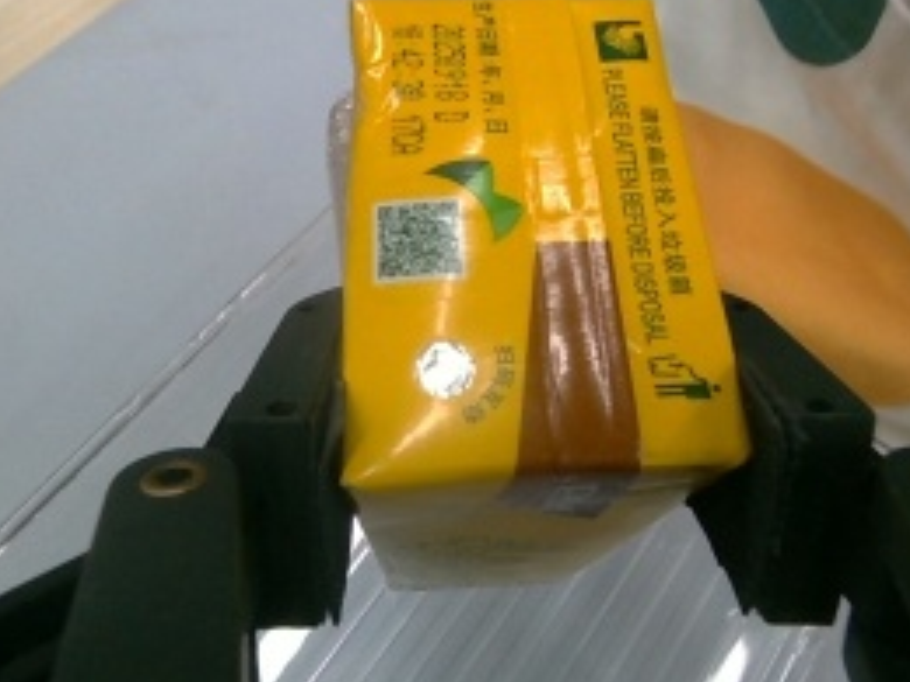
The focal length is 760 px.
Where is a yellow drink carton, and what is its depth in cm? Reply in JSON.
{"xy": [544, 414], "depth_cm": 7.5}
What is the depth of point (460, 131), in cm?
8.4
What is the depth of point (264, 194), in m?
0.266
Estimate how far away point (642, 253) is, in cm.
8.0
